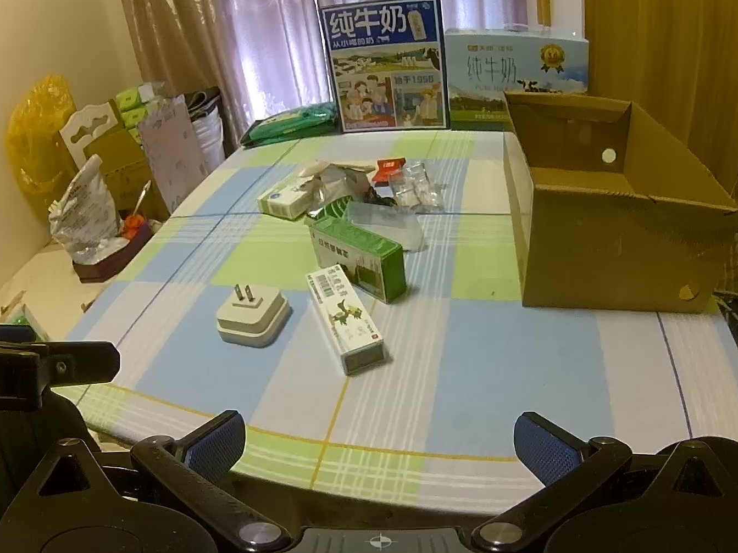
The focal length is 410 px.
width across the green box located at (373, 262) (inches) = 2.0
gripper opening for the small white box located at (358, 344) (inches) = 1.6
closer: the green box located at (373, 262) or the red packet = green box
